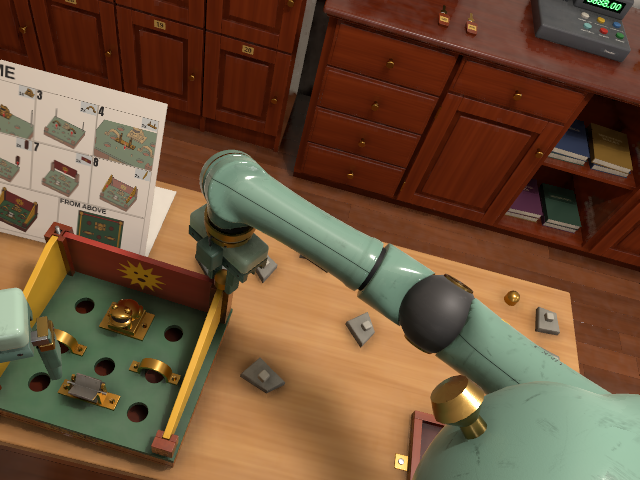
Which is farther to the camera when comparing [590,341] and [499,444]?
[590,341]

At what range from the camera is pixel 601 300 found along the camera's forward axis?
7.307ft

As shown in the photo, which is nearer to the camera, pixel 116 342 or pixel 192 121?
pixel 116 342

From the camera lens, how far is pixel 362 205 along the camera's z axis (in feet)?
7.455

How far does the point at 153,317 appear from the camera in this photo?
2.944 feet

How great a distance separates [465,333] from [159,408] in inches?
18.72

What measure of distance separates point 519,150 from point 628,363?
913 mm

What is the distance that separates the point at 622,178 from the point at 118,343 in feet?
6.197

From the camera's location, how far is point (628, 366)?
6.763ft

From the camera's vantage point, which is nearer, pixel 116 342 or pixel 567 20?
pixel 116 342

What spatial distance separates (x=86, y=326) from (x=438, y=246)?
1598 mm

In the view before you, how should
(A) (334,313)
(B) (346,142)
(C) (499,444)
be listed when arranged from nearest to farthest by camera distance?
(C) (499,444)
(A) (334,313)
(B) (346,142)

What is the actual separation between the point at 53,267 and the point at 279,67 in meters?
1.345

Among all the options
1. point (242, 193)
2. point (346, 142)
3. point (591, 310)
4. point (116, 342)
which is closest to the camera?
point (242, 193)

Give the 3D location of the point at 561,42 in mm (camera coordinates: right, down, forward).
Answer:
(765, -626, 1750)

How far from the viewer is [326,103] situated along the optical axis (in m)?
1.910

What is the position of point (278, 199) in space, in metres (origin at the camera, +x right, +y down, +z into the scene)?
(-0.049, -0.048, 0.650)

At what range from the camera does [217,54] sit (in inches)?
78.77

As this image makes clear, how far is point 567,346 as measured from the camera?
3.596ft

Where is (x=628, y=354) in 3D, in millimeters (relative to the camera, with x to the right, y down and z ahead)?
(1169, 434, 2094)

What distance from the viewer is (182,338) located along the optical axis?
2.924 feet

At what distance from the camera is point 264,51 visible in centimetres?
195.6

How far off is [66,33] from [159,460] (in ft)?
5.904
